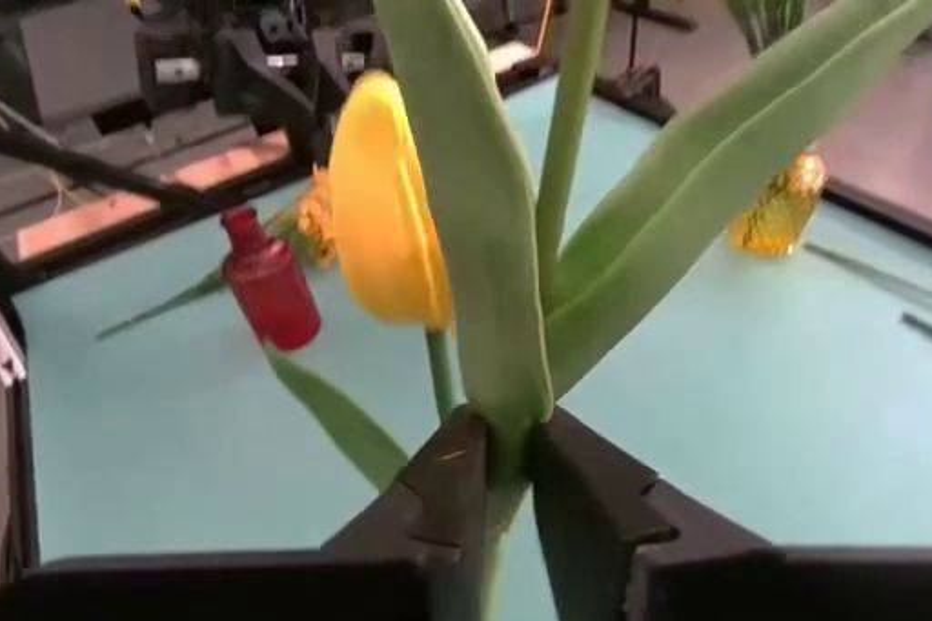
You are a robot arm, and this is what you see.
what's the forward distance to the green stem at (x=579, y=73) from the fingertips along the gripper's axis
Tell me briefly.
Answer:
Approx. 1.5 cm.
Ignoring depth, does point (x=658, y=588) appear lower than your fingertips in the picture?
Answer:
Yes.
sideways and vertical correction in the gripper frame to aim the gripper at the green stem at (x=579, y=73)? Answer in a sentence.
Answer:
The gripper should go 1.0 cm to the right and 6.1 cm up.
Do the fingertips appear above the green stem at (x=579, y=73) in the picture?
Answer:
No.
